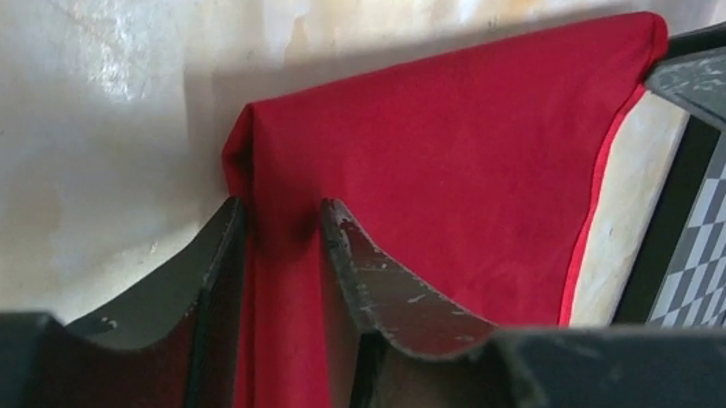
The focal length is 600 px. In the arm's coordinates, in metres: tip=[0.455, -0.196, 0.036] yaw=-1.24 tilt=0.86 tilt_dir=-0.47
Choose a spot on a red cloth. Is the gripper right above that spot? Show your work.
Red cloth: at (456, 140)
Spot straight below the gripper: (275, 210)
Error right in the picture ≈ 0.087 m
Error up in the picture ≈ 0.000 m
Picture right, in the arm's axes = (cos(yaw), sin(yaw)) = (cos(-1.24), sin(-1.24)) = (0.325, -0.946)
Picture up, in the arm's axes = (-sin(yaw), cos(yaw)) = (0.946, 0.325)
Move = error right * picture right + error up * picture up = 0.087 * (0.325, -0.946) + 0.000 * (0.946, 0.325) = (0.028, -0.082) m
New position = tip + move = (0.455, -0.196) + (0.028, -0.082) = (0.483, -0.278) m
Distance to move = sqrt(0.028^2 + (-0.082)^2) = 0.087 m
Lined up (within 0.02 m)? 0.087 >= 0.02, so no
